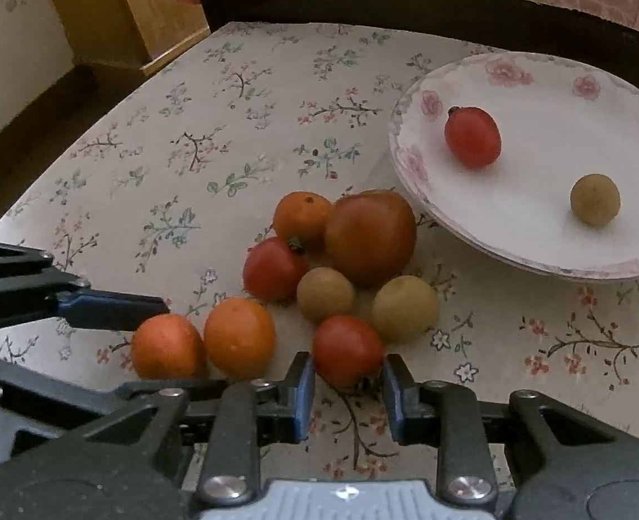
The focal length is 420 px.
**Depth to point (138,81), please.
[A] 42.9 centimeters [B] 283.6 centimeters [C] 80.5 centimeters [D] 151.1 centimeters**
C

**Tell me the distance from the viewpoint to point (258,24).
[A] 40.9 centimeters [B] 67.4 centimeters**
A

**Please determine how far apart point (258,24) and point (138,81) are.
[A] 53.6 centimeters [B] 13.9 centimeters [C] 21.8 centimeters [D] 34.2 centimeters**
A

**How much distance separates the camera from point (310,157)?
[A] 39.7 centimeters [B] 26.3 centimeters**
B

